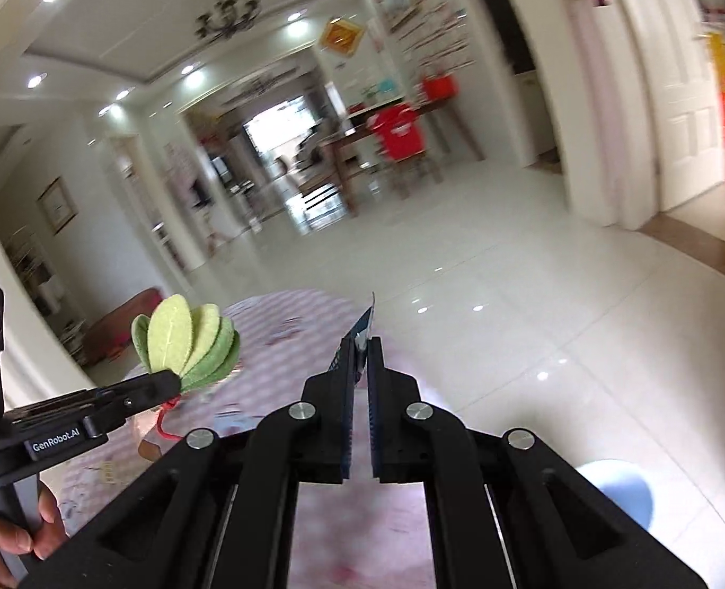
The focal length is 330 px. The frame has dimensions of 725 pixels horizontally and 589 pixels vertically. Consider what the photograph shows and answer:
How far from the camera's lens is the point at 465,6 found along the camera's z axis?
1662 mm

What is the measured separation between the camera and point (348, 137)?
270.4 centimetres

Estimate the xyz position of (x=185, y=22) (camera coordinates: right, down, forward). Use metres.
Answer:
(-1.814, -2.703, 2.062)

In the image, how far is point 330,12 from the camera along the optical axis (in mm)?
3210

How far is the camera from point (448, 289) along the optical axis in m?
1.51

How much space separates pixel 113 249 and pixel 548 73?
3771 mm

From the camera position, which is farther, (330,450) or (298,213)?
(298,213)

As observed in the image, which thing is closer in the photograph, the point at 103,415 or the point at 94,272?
the point at 103,415

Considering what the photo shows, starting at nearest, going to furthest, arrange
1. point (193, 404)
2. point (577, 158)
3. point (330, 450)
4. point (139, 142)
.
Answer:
point (330, 450)
point (193, 404)
point (577, 158)
point (139, 142)

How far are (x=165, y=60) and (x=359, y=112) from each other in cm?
266.8

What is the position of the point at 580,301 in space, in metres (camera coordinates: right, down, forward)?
(0.846, 0.045, 1.071)

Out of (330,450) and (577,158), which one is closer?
(330,450)

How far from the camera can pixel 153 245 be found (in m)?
2.88

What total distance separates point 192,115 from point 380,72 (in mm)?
2839

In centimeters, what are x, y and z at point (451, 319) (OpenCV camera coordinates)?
(37.6, 10.8, 134.5)

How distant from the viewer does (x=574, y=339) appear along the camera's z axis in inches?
37.86

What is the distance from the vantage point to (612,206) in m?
1.22

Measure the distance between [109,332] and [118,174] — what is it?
1.65 meters

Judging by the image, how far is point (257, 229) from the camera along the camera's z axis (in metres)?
4.20

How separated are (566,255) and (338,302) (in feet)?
4.39

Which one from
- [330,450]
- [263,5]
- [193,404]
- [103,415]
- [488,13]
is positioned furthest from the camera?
[263,5]

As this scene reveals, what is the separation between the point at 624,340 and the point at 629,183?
785 millimetres

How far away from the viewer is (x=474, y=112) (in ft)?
8.29
